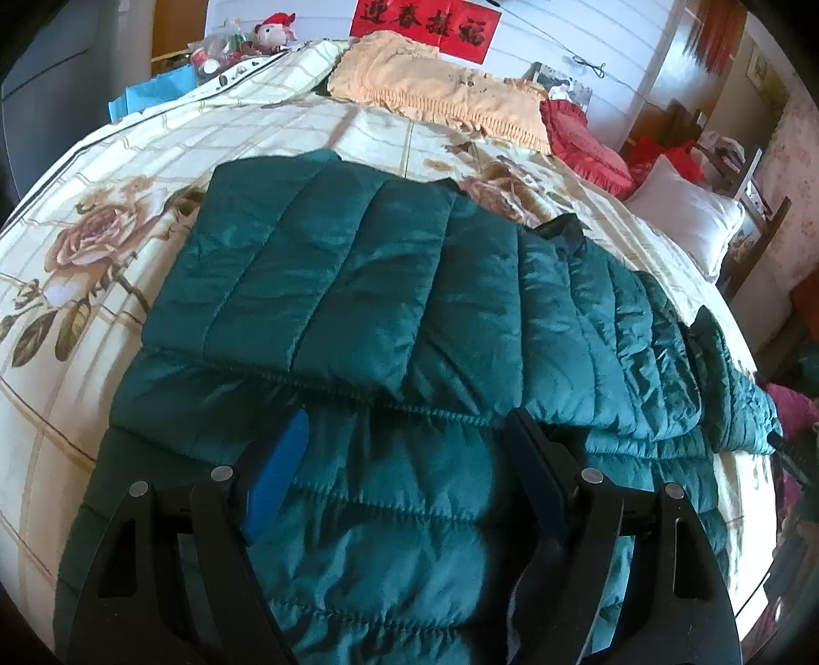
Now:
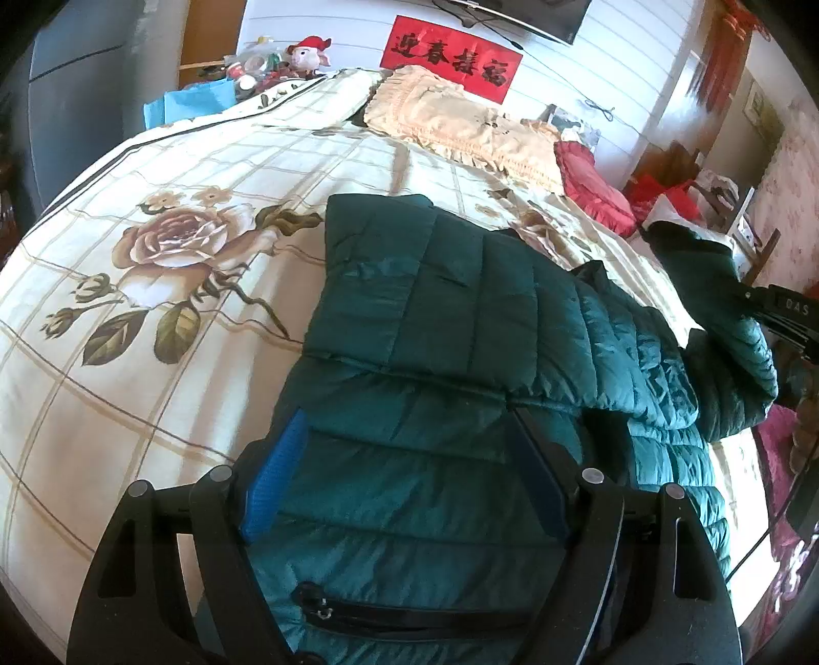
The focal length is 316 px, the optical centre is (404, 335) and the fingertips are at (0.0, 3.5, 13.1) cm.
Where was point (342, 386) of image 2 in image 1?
[159, 383]
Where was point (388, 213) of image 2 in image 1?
[258, 174]
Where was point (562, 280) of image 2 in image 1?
[494, 232]
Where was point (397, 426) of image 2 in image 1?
[199, 432]
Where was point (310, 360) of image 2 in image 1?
[142, 354]
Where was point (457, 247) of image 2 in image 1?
[329, 201]
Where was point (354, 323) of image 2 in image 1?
[178, 309]
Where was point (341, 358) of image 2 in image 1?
[166, 351]
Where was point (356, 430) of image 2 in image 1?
[161, 432]
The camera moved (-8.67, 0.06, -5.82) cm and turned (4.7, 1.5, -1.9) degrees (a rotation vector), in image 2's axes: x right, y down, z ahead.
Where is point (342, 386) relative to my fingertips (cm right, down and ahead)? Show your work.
In image 1: (159, 383)
Lens distortion: too large to triangulate
Depth ≈ 16.6 cm
Right of the camera = (x - centre x) · depth / focal length = (342 - 404) · 16.6 / 316 = -3.3 cm
Down from the camera = (y - centre y) · depth / focal length = (386 - 335) · 16.6 / 316 = 2.7 cm
From the fingertips = (right, down, depth) - fingertips = (-3.3, 2.7, 16.6) - (0.0, 3.5, 13.1) = (-3.3, -0.8, 3.5) cm
Between the fingers? no
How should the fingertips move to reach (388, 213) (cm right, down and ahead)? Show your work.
In image 1: (258, 174)
Lens distortion: too large to triangulate
Depth ≈ 24.2 cm
Right of the camera ≈ -1.3 cm
Down from the camera ≈ -9.8 cm
From the fingertips = (right, down, depth) - fingertips = (-1.3, -9.8, 24.2) - (0.0, 3.5, 13.1) = (-1.3, -13.3, 11.1) cm
Between the fingers? no
